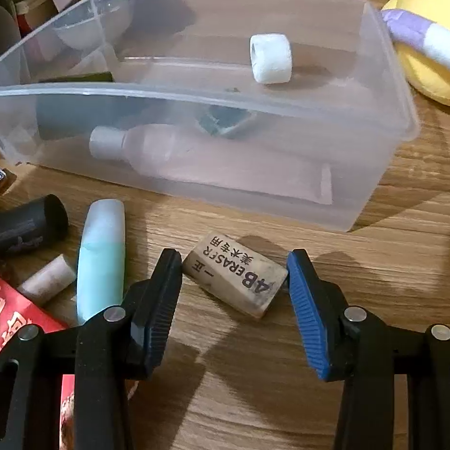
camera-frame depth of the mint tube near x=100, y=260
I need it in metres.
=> I'd say 0.128 m.
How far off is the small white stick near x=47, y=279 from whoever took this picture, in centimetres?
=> The small white stick near x=47, y=279 sits about 12.2 cm away.
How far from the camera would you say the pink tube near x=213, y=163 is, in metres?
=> 0.130 m from the camera.
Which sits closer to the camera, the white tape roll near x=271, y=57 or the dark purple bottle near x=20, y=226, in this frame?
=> That would be the dark purple bottle.
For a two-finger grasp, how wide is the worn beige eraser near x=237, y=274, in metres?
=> Somewhere near 0.025 m.
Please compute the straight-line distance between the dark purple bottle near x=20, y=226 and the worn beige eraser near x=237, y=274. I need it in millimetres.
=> That's roughly 117 mm.
